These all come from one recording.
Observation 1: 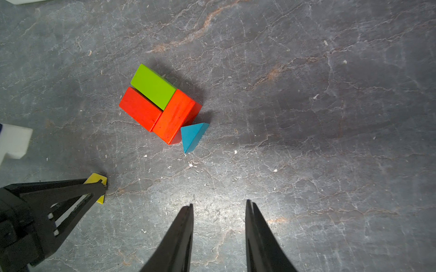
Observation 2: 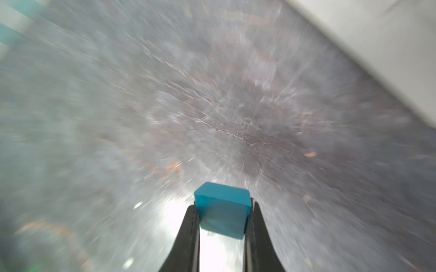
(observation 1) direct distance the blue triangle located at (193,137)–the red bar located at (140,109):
7.9 cm
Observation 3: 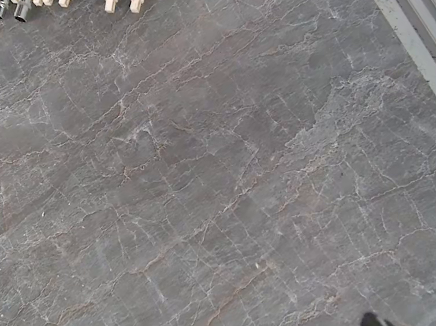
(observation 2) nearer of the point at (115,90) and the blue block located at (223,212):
the blue block located at (223,212)
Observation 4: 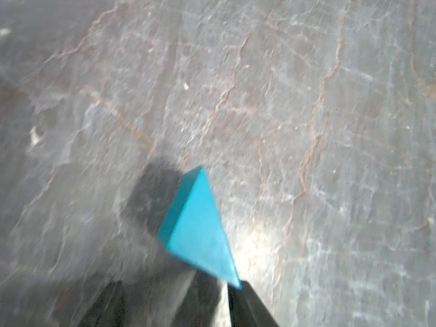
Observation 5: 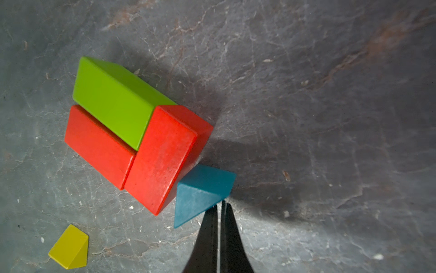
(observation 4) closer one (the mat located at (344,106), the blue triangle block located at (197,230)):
the blue triangle block
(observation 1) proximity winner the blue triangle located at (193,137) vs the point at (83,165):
the blue triangle located at (193,137)
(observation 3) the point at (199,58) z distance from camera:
33.7 cm
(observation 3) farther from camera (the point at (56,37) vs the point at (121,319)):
the point at (56,37)
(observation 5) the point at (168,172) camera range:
9.0 cm
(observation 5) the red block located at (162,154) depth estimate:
9.0 cm
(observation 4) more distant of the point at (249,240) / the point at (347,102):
the point at (347,102)
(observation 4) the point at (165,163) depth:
10.7 cm
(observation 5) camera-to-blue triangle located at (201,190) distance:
8.6 cm
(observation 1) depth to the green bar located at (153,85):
19.5 cm
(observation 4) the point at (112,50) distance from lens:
10.5 cm
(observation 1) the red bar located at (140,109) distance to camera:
19.8 cm
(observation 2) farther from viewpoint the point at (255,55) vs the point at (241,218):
the point at (255,55)
